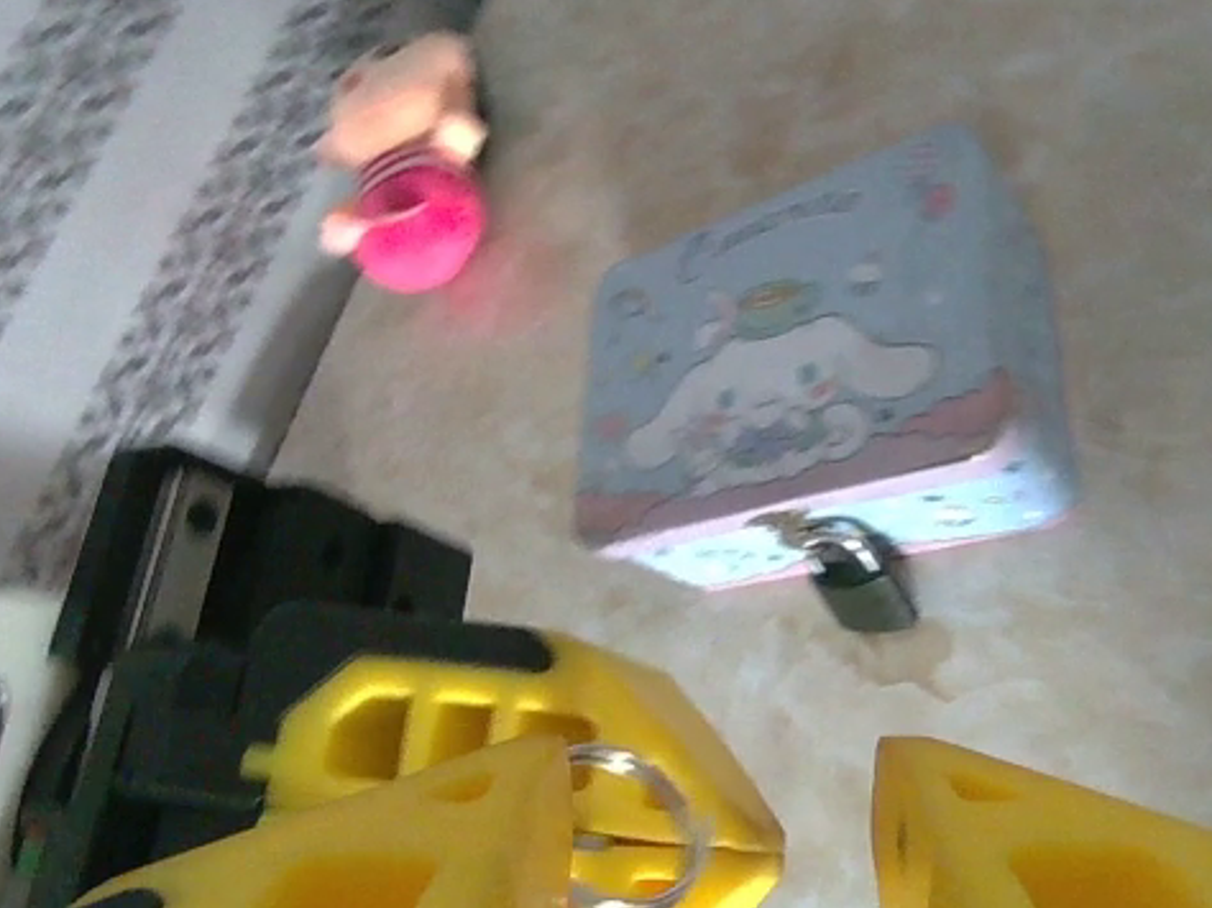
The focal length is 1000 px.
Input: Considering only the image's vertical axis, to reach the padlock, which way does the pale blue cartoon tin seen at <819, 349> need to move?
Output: down
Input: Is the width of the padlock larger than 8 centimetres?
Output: No
